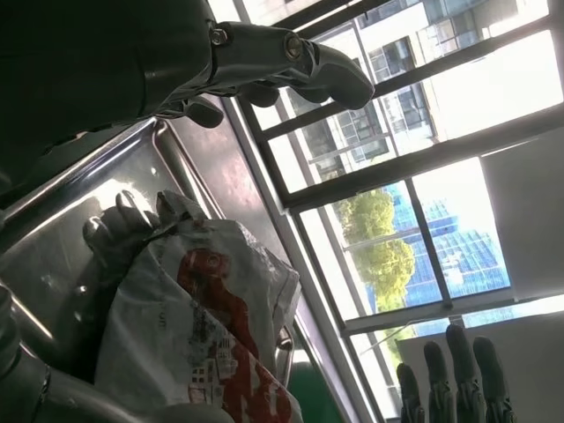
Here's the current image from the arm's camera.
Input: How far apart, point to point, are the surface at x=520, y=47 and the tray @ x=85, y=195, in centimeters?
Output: 245.4
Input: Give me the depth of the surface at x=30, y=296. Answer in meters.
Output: 0.189
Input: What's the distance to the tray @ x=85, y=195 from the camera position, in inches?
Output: 9.7
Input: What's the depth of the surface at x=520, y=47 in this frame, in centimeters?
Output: 207.5
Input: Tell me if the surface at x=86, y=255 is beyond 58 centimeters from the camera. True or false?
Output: False
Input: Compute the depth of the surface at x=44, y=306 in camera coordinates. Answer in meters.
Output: 0.195
